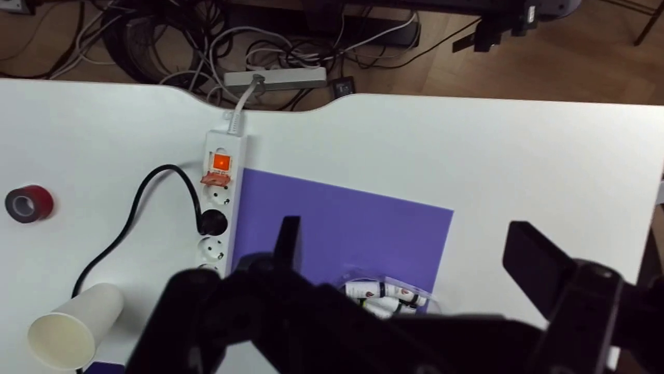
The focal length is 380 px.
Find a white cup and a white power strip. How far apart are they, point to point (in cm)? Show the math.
White cup: at (68, 331), depth ≈ 49.2 cm
White power strip: at (224, 144), depth ≈ 50.9 cm
Gap across the image ≈ 31.4 cm
Depth gap = 50.9 − 49.2 = 1.7 cm
Straight-line distance = √(gap across the image² + depth gap²) = √(31.4² + 1.7²) = 31.4 cm
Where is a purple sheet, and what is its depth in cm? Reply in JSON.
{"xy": [372, 231], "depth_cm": 58.4}
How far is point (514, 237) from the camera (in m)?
0.153
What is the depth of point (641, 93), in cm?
124.4
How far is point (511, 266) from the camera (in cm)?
15.4
